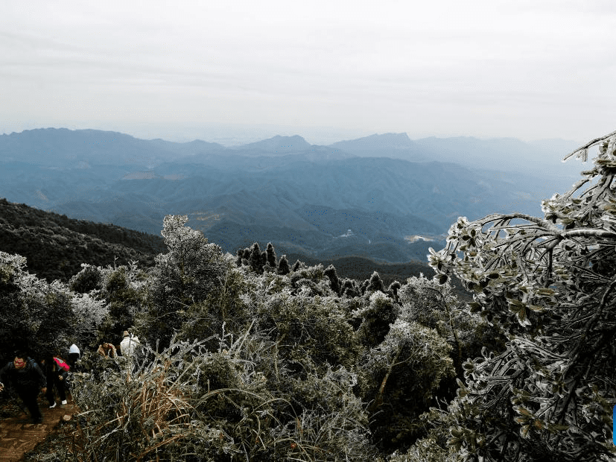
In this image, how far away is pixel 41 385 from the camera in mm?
7809

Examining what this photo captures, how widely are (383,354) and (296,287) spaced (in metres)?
11.5

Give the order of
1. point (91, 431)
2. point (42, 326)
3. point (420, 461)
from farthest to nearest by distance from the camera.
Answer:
point (42, 326), point (420, 461), point (91, 431)

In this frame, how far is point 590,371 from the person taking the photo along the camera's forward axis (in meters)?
2.25

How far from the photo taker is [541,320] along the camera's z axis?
240 centimetres

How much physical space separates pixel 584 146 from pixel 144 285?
15.2 m

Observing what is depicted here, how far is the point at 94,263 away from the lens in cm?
3623

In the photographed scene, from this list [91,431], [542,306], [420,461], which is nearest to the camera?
[542,306]

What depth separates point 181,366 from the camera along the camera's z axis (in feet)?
11.7

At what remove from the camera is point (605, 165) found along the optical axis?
2128mm

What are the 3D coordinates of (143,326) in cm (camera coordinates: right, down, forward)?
(-415, 241, 865)

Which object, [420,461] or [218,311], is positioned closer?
[420,461]

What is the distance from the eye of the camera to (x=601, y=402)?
78.6 inches

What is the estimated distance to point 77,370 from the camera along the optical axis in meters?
9.75

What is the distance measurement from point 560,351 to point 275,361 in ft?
11.0

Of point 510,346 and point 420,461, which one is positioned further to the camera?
point 420,461

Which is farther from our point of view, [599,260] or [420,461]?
[420,461]

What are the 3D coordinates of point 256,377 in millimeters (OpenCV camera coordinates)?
(-610, 1717, 4094)

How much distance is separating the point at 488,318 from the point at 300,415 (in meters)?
3.26

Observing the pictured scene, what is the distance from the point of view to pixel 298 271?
96.9 feet

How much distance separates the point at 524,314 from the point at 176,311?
8.16m

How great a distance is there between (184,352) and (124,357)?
59 centimetres

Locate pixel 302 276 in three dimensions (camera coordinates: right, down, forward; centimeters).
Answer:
(-53, 359, 2785)
